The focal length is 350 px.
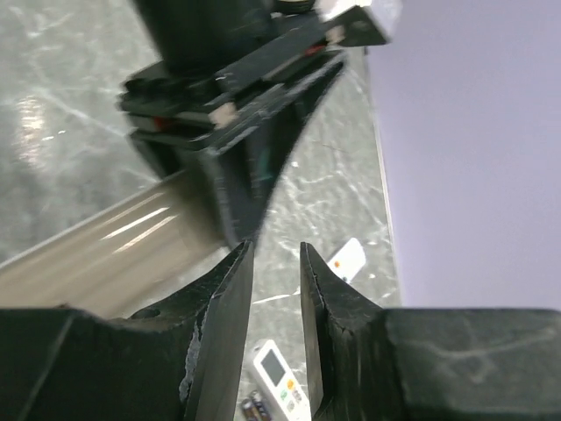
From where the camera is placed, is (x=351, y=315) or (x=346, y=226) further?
(x=346, y=226)

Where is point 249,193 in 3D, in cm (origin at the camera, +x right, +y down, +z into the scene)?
(-1.9, -0.8, 17.4)

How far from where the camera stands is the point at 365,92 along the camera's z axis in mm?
713

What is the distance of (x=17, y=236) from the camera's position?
246mm

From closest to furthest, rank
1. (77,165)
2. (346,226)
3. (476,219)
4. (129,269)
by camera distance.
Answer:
(129,269) → (77,165) → (346,226) → (476,219)

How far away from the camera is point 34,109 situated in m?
0.267

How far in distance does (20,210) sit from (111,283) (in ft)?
0.526

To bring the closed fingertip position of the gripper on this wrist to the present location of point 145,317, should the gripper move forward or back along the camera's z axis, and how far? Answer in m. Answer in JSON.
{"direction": "back", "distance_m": 0.076}

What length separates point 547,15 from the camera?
549 millimetres

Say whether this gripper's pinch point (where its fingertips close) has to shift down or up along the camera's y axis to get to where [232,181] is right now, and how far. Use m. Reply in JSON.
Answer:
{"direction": "up", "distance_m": 0.031}

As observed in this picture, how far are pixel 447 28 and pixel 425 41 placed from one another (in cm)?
4.4

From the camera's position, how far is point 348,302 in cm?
8.4

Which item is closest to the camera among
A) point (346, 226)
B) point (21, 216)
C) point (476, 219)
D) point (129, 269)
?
point (129, 269)

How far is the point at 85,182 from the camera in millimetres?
286

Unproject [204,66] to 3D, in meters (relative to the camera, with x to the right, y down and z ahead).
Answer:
(-0.034, -0.058, 0.141)

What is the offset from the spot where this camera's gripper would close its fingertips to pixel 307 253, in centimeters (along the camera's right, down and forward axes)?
(1.3, -0.1, -1.8)

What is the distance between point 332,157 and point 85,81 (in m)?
0.375

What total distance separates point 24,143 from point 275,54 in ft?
0.746

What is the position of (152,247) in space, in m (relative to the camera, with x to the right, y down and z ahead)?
(-0.061, 0.018, 0.157)

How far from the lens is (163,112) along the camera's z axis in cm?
13.4

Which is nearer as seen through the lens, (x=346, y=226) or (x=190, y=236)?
(x=190, y=236)

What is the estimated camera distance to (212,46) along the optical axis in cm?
13.7

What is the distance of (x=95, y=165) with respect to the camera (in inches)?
11.58

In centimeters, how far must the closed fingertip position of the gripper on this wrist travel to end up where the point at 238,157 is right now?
4.7

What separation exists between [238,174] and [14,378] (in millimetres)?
138

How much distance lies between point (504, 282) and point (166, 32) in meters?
0.633

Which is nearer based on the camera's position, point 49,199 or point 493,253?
point 49,199
